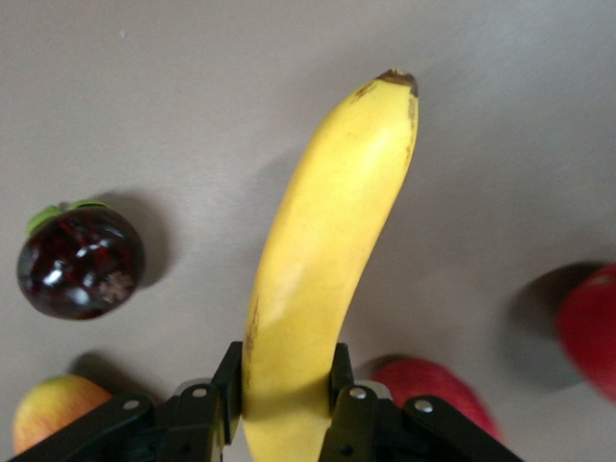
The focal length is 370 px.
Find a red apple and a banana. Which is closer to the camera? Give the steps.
Red apple: at (587, 313), depth ≈ 18.6 cm
Banana: at (345, 185), depth ≈ 11.3 cm
Comparison: 11.3 < 18.6
Answer: banana
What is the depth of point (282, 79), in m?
0.205
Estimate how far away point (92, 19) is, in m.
0.202
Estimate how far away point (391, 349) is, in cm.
23.9
